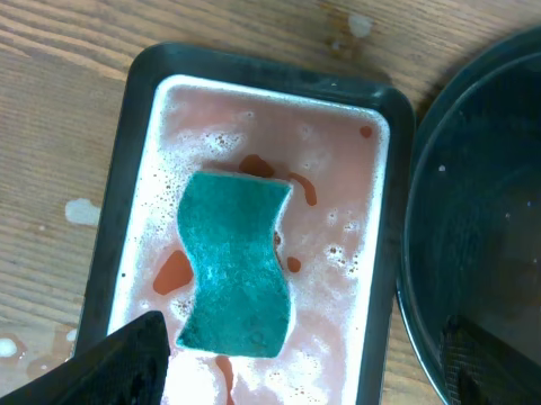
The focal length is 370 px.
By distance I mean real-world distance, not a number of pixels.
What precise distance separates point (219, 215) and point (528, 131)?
0.827 ft

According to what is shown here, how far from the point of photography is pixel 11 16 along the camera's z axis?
0.277 m

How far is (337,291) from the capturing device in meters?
0.258

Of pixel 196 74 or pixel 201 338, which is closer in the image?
pixel 201 338

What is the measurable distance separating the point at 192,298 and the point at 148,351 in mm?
172

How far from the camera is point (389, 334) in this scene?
0.264 meters

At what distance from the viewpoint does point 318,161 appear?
266 mm

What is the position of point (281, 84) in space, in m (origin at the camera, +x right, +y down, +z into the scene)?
(0.008, -0.084, 0.261)

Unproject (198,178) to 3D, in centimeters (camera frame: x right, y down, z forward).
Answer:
(-4.5, -1.6, 24.1)

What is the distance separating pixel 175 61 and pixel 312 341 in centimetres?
21.3

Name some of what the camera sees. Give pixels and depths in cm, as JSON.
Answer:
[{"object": "small tray", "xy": [135, 167], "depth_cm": 25.9}, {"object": "teal sponge", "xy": [233, 264], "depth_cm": 23.6}]

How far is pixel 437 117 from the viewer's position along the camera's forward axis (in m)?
0.269

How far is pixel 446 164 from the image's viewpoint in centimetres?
27.2

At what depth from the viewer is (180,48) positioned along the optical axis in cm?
24.0

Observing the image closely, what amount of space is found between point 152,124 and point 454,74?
0.740 feet

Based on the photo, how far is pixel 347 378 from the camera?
254 millimetres

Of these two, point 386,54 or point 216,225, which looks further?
point 386,54
